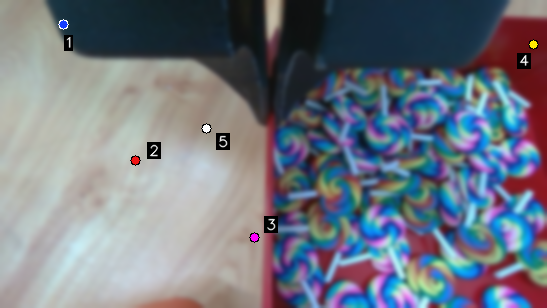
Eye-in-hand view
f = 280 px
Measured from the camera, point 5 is 18.7 cm away.
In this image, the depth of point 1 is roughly 3.1 cm.
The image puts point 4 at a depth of 17.5 cm.
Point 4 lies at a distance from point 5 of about 21.8 cm.
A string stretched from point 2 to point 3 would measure 9.2 cm.
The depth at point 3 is 16.8 cm.
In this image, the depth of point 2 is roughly 18.0 cm.
